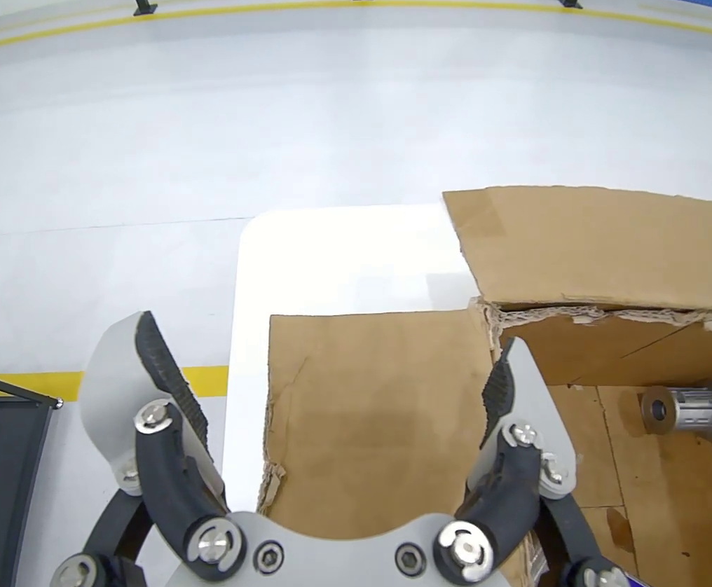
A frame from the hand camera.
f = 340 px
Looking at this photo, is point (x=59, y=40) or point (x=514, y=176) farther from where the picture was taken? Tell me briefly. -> Point (x=59, y=40) is more distant.
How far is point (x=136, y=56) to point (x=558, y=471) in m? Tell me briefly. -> My estimate is 2.58m.
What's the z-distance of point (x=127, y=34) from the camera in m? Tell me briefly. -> It's roughly 1.95m from the lens.
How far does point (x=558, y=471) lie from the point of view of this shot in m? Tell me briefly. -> It's 0.08m away.
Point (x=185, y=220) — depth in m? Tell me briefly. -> About 1.29m from the camera.
